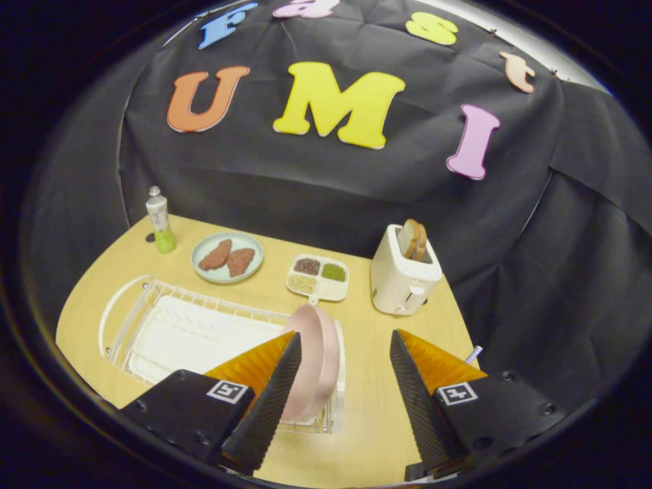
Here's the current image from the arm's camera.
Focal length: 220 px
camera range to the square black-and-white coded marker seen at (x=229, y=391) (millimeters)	63
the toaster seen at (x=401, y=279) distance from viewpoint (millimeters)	443
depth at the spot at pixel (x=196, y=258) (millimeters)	547
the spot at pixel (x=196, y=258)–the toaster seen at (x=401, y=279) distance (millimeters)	546
